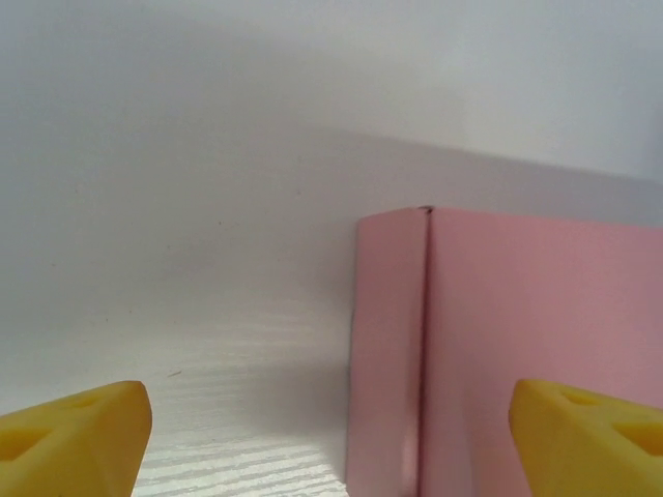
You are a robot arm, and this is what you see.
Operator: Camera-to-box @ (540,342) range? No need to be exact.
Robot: Around 11 cm
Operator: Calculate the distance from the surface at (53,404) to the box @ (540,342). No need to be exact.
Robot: Around 12 cm
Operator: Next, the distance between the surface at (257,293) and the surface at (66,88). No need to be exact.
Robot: Around 8 cm
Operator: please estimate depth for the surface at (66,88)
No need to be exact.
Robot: Around 12 cm
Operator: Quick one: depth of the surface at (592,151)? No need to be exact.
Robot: Around 19 cm
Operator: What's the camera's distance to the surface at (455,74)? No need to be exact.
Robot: Around 16 cm
